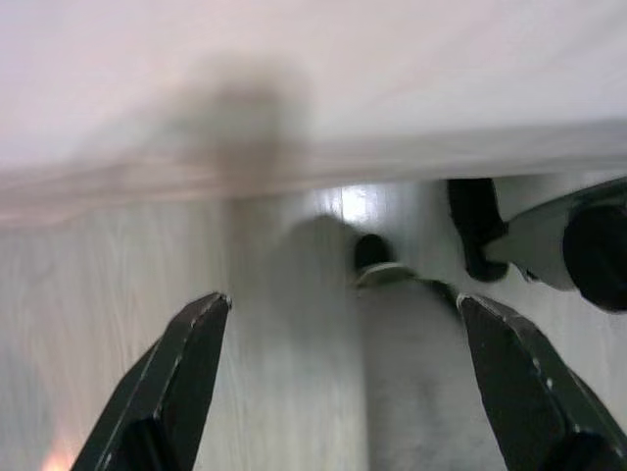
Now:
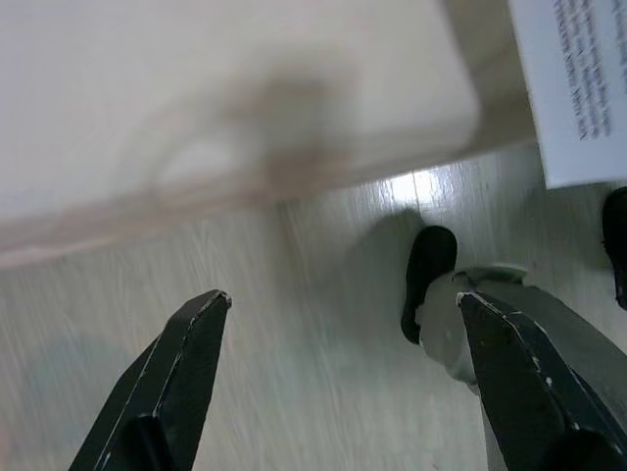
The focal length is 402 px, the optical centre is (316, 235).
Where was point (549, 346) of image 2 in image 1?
on the gripper
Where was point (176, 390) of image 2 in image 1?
on the gripper
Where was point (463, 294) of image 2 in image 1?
on the gripper
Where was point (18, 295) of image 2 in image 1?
out of view
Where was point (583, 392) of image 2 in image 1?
on the gripper
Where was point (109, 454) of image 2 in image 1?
on the gripper
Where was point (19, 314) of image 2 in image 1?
out of view
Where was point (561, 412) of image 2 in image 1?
on the gripper
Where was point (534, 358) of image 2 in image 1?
on the gripper
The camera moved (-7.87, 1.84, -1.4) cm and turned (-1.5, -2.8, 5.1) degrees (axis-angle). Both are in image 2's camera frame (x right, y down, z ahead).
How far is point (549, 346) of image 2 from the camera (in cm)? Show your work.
In image 1: it moves with the camera, so can't triangulate
Depth by eye ≈ 8.1 cm
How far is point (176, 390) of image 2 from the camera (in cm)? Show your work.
In image 1: it moves with the camera, so can't triangulate
Depth by eye ≈ 7.5 cm
